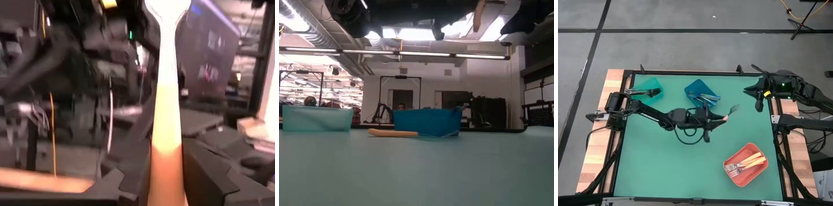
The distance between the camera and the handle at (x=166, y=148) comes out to ten centimetres.
